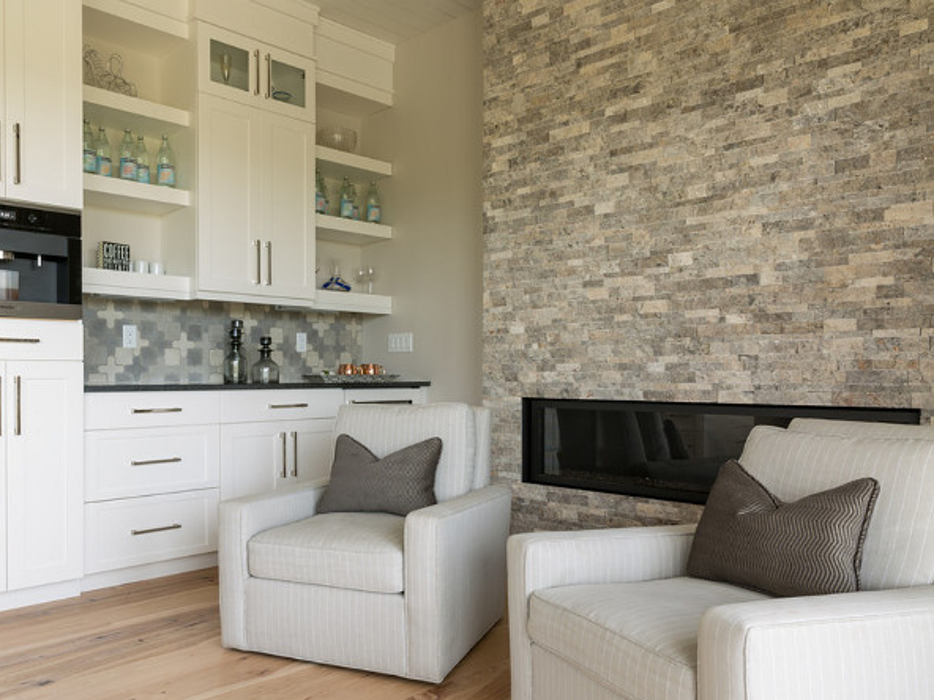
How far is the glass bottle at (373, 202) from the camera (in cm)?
475.8
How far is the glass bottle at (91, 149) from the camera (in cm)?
358.0
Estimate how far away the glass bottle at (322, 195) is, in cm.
459.8
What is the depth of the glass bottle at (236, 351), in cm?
417.2
